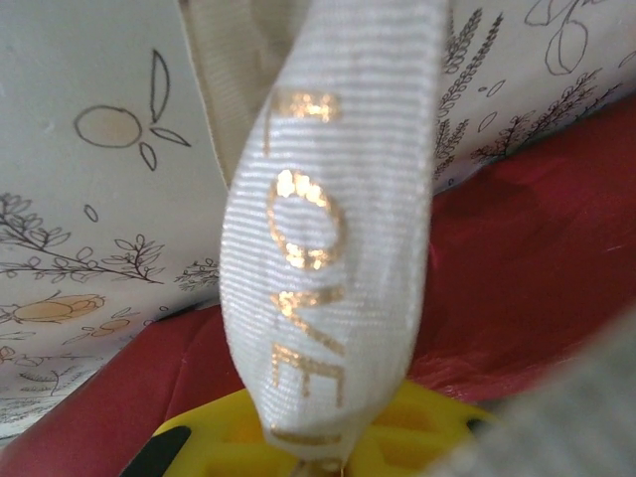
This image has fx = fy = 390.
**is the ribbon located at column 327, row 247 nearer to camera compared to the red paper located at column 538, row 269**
Yes.

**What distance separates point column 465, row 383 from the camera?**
3.6 inches.

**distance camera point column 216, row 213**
3.3 inches.

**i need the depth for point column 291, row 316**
2.1 inches.

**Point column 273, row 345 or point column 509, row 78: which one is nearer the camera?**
Point column 273, row 345.

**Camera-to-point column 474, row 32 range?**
2.5 inches.

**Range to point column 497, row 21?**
2.5 inches.

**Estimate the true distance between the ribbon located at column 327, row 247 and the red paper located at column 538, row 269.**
2.6 inches.

